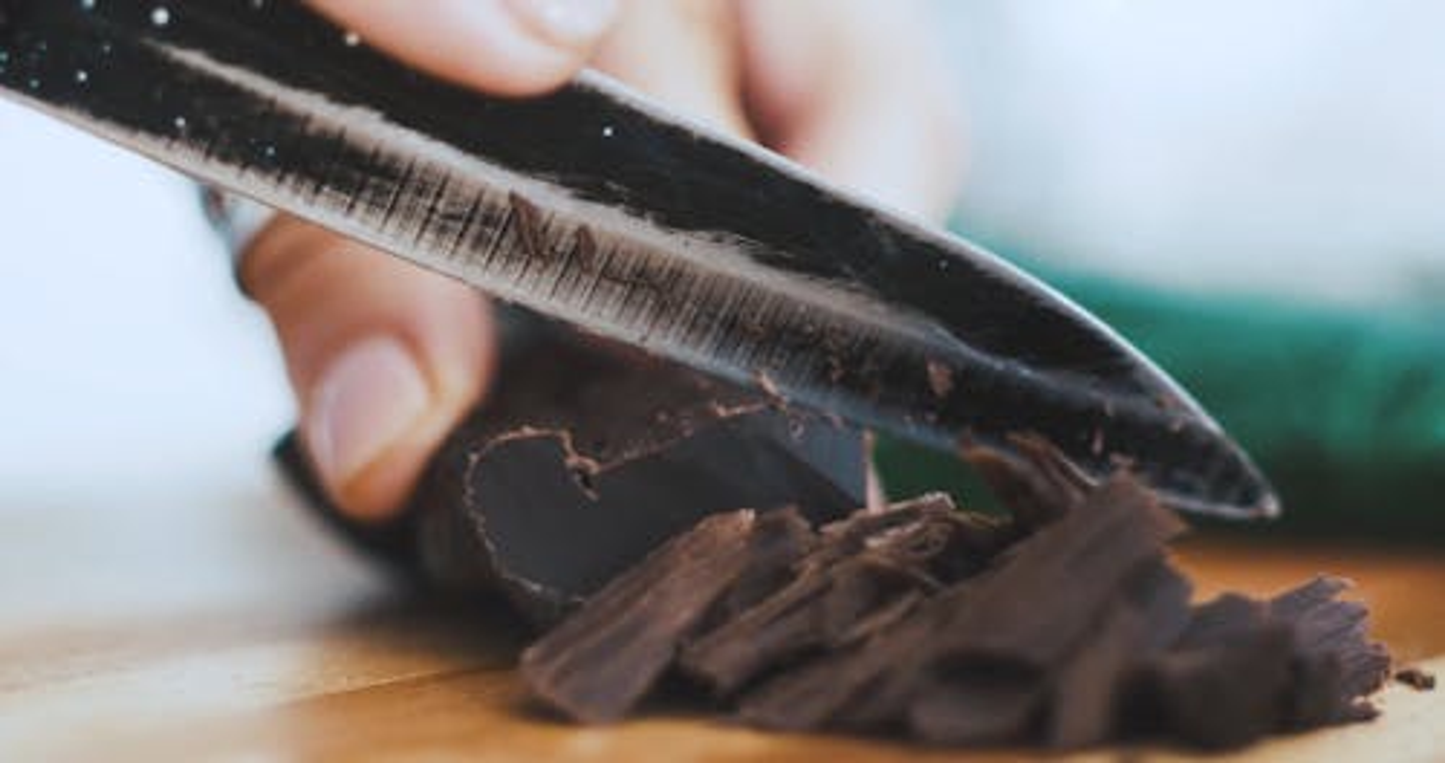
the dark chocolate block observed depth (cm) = 32.0
